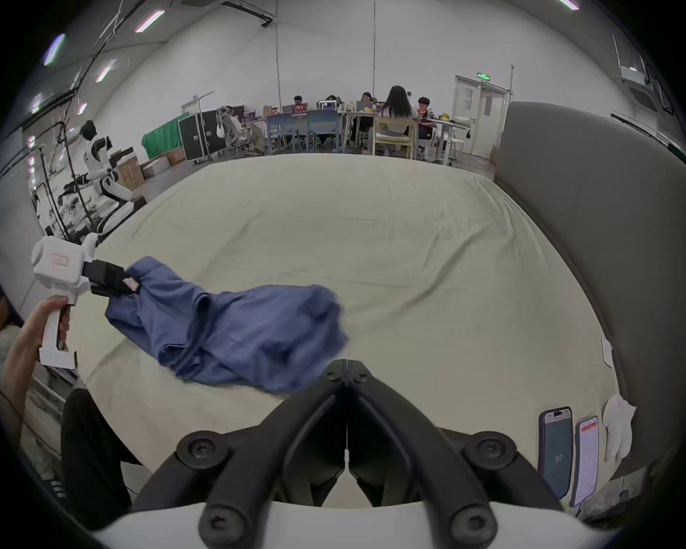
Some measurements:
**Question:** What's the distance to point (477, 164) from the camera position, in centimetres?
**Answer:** Roughly 372 centimetres.

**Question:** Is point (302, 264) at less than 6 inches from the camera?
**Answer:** nope

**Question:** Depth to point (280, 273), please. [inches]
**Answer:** 16 inches from the camera.

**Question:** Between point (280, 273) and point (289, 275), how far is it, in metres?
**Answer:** Around 0.02 metres, point to point.

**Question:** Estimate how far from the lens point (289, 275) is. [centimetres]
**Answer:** I'd say 39 centimetres.

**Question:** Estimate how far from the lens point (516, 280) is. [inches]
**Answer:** Approximately 15 inches.

